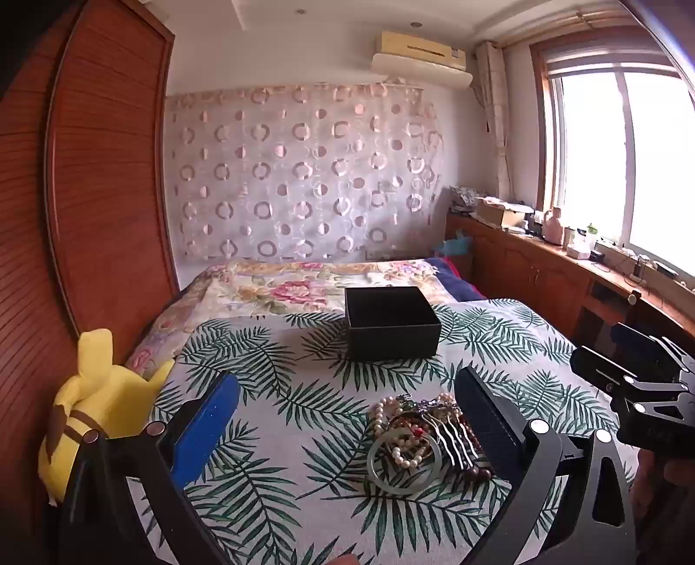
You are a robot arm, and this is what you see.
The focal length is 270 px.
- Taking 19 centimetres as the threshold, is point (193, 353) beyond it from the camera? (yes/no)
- yes
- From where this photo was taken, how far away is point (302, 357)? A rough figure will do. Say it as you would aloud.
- thirty-seven centimetres
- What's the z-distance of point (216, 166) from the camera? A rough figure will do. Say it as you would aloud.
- one hundred seventy-six centimetres
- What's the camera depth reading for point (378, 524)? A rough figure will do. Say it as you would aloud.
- sixteen centimetres
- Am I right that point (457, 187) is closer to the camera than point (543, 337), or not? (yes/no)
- no
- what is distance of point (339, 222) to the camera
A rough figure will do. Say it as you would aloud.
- two hundred fifteen centimetres
